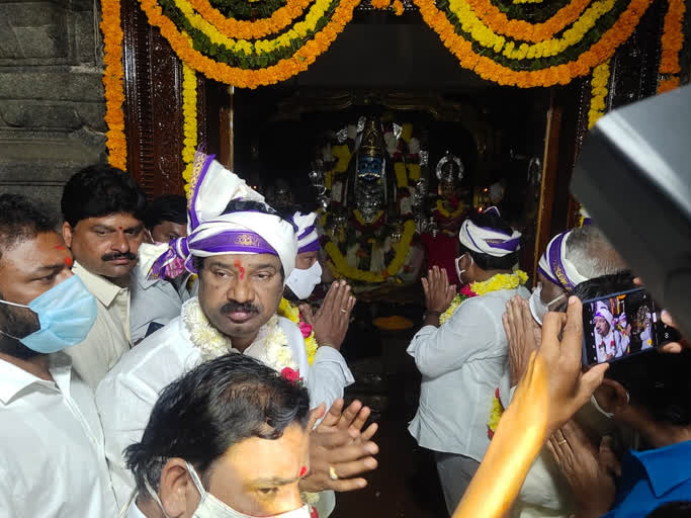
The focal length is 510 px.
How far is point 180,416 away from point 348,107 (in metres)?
6.89

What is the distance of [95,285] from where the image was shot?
2.65 m

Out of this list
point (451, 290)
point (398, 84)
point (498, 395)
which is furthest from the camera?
point (398, 84)

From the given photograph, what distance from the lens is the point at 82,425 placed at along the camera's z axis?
1.71 meters

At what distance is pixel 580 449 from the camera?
5.72ft

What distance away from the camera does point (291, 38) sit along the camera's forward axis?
12.2ft

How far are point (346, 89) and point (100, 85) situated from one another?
155 inches

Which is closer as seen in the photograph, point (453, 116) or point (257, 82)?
point (257, 82)

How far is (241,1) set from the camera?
12.1 feet

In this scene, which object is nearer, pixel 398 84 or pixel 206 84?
pixel 206 84

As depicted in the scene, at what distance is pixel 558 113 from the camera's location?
14.4ft

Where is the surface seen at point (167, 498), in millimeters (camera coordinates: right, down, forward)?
(-404, 543, 1146)

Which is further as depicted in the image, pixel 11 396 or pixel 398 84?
pixel 398 84

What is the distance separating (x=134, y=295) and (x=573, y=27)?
3.52m

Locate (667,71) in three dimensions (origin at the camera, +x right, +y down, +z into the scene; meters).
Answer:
(2.40, -1.40, 3.81)

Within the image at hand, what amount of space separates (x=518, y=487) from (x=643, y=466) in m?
0.63

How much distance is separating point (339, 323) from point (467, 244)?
105 centimetres

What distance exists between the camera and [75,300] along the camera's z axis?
1698 millimetres

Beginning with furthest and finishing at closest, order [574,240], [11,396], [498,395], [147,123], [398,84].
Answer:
[398,84], [147,123], [498,395], [574,240], [11,396]

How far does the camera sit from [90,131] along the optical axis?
404 cm

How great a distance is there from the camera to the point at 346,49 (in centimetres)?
680

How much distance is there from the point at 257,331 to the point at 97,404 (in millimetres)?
674

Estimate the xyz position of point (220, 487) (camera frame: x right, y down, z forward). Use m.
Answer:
(-0.28, 0.51, 1.14)
